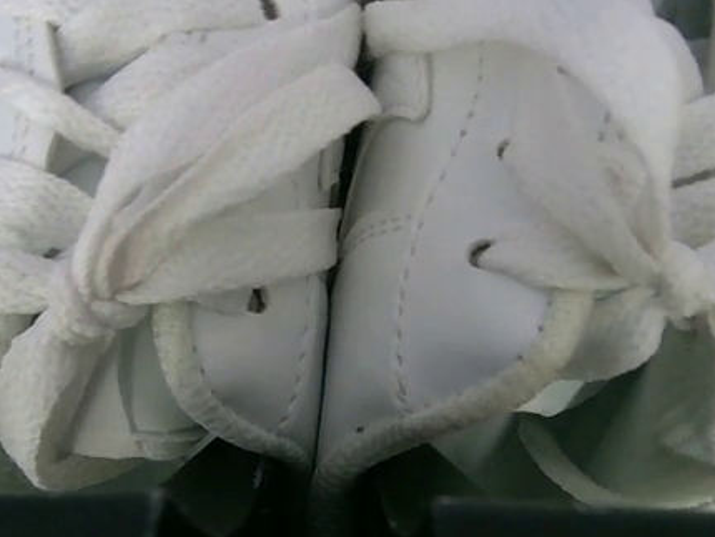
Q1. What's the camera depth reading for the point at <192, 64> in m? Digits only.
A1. 0.097

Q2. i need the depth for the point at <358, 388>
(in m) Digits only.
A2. 0.094

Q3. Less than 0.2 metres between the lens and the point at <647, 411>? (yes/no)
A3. Yes

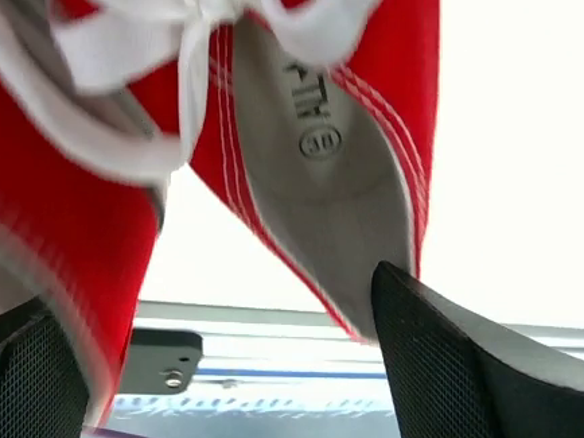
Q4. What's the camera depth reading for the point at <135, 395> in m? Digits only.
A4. 0.347

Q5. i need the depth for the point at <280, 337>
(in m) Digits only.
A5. 0.311

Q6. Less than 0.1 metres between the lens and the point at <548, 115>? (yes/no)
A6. No

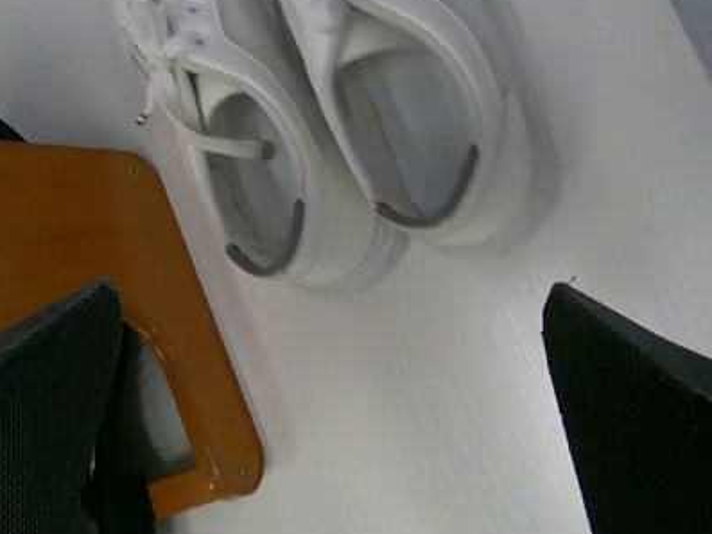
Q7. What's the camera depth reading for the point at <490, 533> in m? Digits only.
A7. 0.337

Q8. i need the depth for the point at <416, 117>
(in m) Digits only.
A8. 0.303

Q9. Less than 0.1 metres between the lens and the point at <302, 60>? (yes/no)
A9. No

